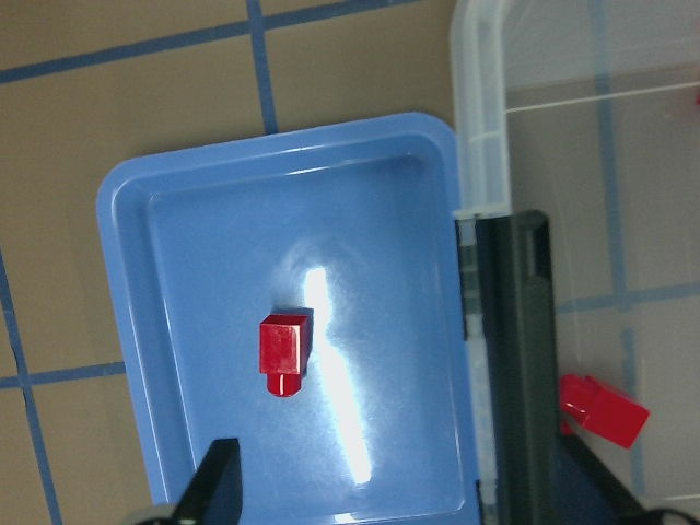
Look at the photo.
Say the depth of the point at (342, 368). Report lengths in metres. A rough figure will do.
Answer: 0.39 m
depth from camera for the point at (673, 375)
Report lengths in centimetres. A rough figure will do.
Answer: 38 cm
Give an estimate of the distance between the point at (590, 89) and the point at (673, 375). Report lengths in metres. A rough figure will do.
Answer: 0.22 m
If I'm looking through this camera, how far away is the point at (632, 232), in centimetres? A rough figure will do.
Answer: 37 cm
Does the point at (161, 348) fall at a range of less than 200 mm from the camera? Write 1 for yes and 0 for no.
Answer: 0
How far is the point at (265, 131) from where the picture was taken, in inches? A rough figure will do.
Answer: 15 in
